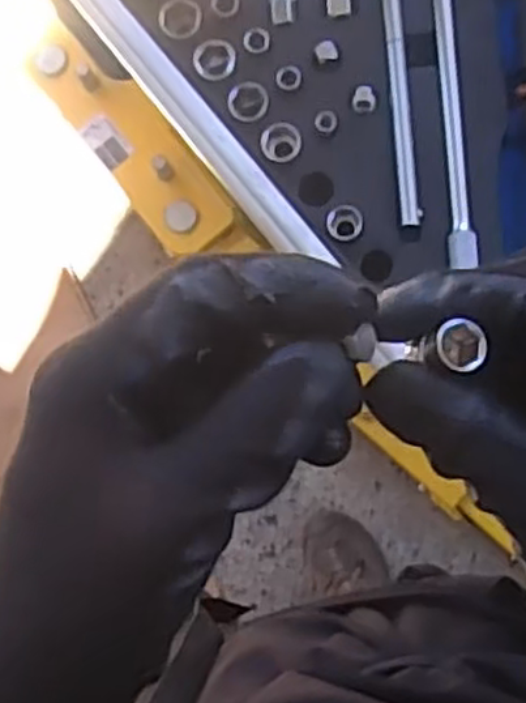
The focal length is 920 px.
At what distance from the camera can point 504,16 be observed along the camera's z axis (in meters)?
0.602

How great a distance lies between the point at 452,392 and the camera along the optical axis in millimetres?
269

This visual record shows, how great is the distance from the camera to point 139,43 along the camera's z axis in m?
0.605

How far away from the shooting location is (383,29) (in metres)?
0.610

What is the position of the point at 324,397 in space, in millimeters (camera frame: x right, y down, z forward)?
(17, 13, 256)

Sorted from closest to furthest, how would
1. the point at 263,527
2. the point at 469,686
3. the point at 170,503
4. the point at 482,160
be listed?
1. the point at 170,503
2. the point at 469,686
3. the point at 482,160
4. the point at 263,527

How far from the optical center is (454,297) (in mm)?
264

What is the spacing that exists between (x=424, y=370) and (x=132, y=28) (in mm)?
421

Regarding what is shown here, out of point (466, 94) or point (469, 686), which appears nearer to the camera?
point (469, 686)

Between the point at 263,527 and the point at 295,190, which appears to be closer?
the point at 295,190

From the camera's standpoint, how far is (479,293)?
0.858ft

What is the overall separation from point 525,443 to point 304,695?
19.7 centimetres

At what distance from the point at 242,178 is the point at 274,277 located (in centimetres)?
33.4

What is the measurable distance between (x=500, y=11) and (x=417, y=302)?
40.9cm

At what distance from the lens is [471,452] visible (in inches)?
10.57

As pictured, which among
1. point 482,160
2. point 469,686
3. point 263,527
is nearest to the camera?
point 469,686

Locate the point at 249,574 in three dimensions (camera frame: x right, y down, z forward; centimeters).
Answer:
(-2.0, 34.8, 144.1)

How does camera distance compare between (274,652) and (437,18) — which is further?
(437,18)

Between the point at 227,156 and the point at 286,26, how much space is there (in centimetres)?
10.9

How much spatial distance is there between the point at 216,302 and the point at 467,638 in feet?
1.071

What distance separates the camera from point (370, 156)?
598 mm

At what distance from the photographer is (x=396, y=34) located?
60.9cm

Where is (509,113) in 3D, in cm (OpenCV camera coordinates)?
(16.1, -15.5, 59.4)
